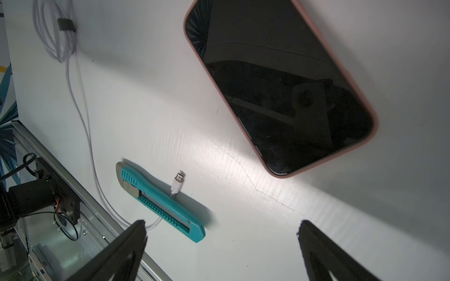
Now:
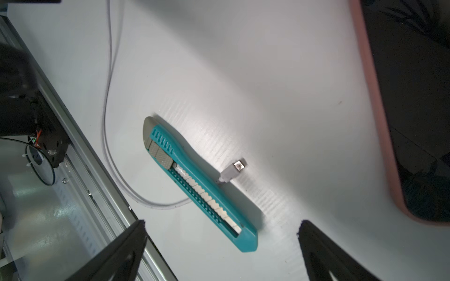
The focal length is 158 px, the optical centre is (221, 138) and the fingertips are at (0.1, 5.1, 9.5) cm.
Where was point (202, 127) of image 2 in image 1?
[149, 156]
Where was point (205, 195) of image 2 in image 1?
[165, 208]
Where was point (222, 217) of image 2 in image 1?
[179, 221]
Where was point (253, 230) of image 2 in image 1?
[196, 222]
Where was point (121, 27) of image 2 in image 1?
[85, 98]
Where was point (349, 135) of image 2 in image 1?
[229, 130]
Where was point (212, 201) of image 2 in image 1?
[170, 211]
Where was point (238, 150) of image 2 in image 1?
[176, 166]
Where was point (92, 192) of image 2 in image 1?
[104, 234]
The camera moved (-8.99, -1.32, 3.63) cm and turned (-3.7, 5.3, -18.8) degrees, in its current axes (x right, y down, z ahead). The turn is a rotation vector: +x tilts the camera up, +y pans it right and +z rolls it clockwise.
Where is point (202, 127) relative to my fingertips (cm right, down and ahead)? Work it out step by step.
Same point in image 1: (149, 156)
Lens distortion: small
Without the rotation = (149, 156) rotated by (3.7, -5.3, 18.8) degrees = (130, 119)
Parallax in x = 130 - 202 = -72 px
Pixels from centre = 130 - 221 = -91 px
Depth = (focal length * move right - pixels from centre * move ahead) / parallax = (158 * (-8.99) - (-91) * 3.63) / (-72) = (-1420.42 - (-330.33)) / (-72) = -1090.09 / (-72) = 15.1 cm
Right of the camera = (x - centre x) * depth / focal length = (202 - 221) * 15.1 / 158 = -1.8 cm
Down from the camera = (y - centre y) * depth / focal length = (127 - 138) * 15.1 / 158 = -1.1 cm
From the fingertips = (right, down, depth) - fingertips = (-1.8, -1.1, 15.1) - (0.1, 5.1, 9.5) = (-1.9, -6.2, 5.6) cm
Between the fingers? no
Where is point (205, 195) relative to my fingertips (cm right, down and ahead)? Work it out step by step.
Same point in image 1: (165, 208)
Lens distortion: small
Without the rotation = (165, 208) rotated by (3.7, -5.3, 18.8) degrees = (131, 175)
Parallax in x = 131 - 205 = -74 px
Pixels from centre = 131 - 221 = -90 px
Depth = (focal length * move right - pixels from centre * move ahead) / parallax = (158 * (-8.99) - (-90) * 3.63) / (-74) = (-1420.42 - (-326.7)) / (-74) = -1093.72 / (-74) = 14.8 cm
Right of the camera ~ -1.5 cm
Down from the camera ~ 4.9 cm
From the fingertips = (right, down, depth) - fingertips = (-1.5, 4.9, 14.8) - (0.1, 5.1, 9.5) = (-1.6, -0.2, 5.3) cm
Between the fingers? no
